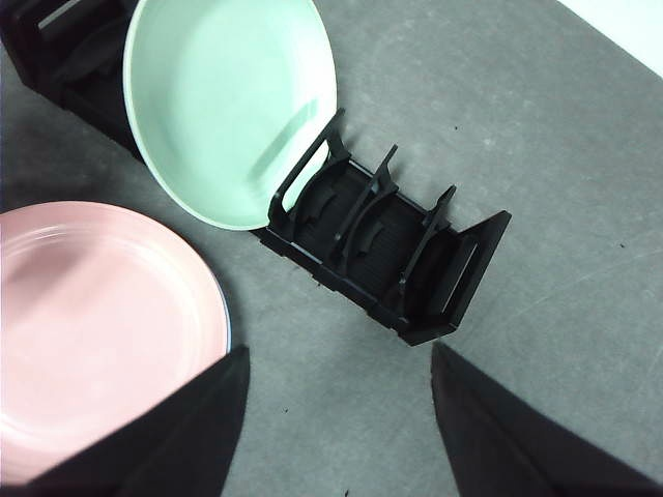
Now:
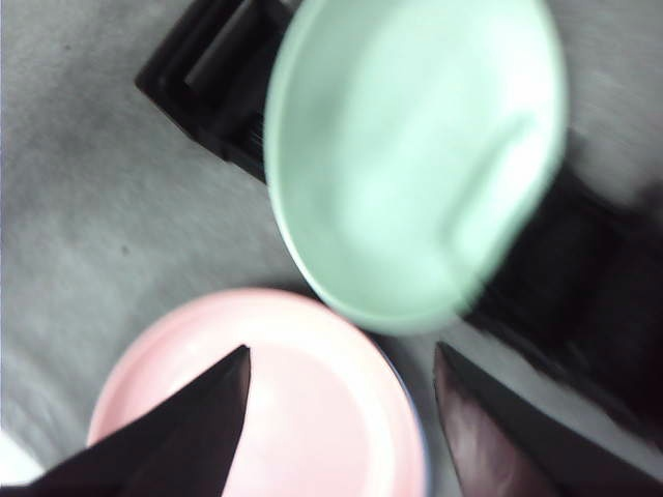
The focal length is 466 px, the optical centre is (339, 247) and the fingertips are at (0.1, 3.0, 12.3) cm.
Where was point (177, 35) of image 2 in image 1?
out of view
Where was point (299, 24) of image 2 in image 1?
out of view
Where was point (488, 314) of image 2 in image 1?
[283, 236]
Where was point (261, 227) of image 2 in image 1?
[93, 165]
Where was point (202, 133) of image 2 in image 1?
[43, 76]
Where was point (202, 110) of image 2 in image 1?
[48, 54]
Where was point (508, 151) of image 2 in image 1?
[298, 125]
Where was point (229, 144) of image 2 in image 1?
[71, 90]
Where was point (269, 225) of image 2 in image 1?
[101, 164]
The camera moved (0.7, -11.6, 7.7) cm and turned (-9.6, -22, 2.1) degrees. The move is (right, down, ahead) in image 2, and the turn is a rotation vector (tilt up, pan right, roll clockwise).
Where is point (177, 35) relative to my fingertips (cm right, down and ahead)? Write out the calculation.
Same point in image 1: out of view, so can't triangulate
Depth ~ 28.5 cm
Right of the camera ~ -9.8 cm
Down from the camera ~ -12.8 cm
Offset = (right, down, depth) - fingertips = (-9.8, -12.8, 28.5) - (0.1, 3.0, 12.3) = (-9.9, -15.8, 16.2) cm
Between the fingers? no
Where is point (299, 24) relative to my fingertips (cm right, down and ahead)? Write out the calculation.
Same point in image 1: out of view, so can't triangulate
Depth ~ 19.3 cm
Right of the camera = (x - centre x) * depth / focal length = (299 - 339) * 19.3 / 466 = -1.7 cm
Down from the camera = (y - centre y) * depth / focal length = (24 - 247) * 19.3 / 466 = -9.2 cm
Offset = (right, down, depth) - fingertips = (-1.7, -9.2, 19.3) - (0.1, 3.0, 12.3) = (-1.8, -12.2, 7.0) cm
Between the fingers? no
